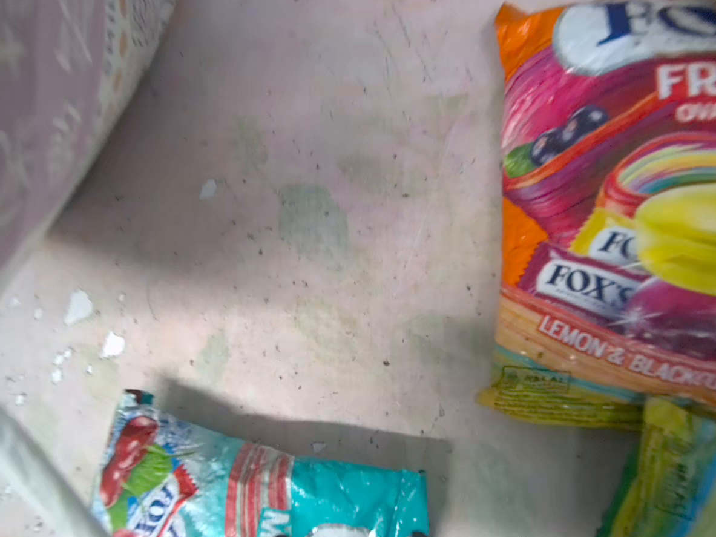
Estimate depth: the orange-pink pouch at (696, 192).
0.123 m.
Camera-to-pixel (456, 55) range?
0.198 m.
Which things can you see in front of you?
An orange and pink Fox's bag, a teal Fox's bag, a yellow-green packet, a pale purple patterned object and a pale bar-like object at the lower left.
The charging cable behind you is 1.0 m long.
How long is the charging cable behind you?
1.0 m
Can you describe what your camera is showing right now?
Shiny, colourful Fox's candy bags lie on a worn, pale pinkish surface with faded green patches, and a pale purple patterned object is partly visible at the top left.
